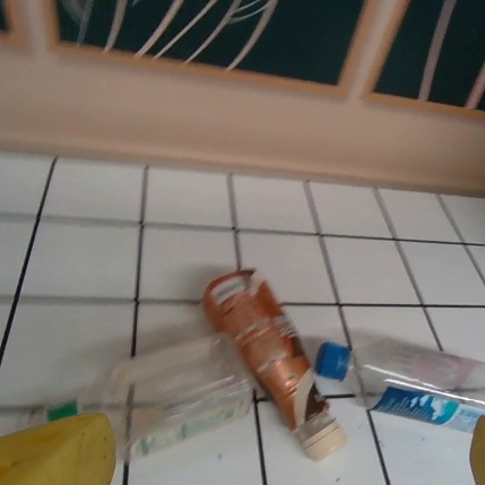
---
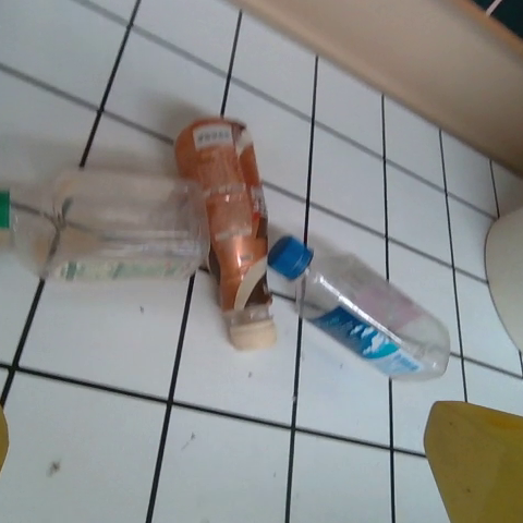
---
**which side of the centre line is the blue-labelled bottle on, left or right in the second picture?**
right

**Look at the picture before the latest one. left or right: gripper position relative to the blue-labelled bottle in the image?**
left

